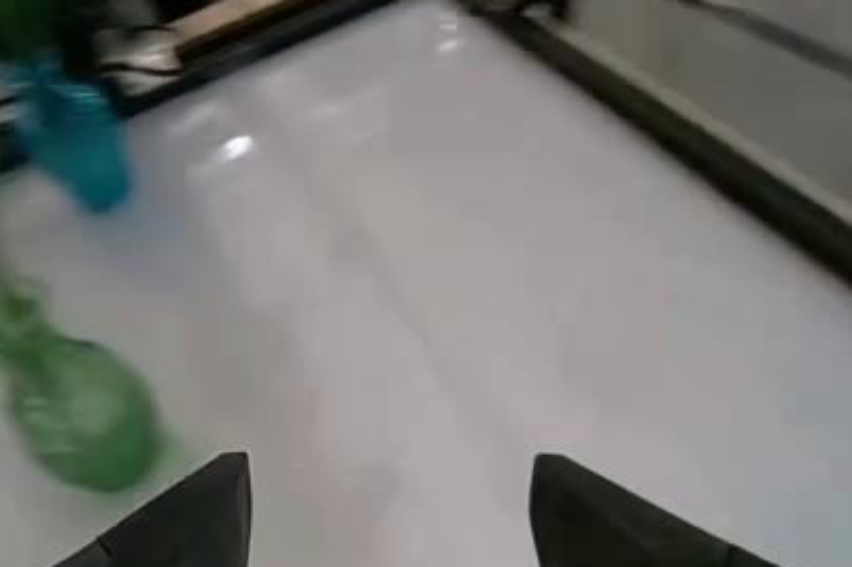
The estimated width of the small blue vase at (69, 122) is 3.0 inches.
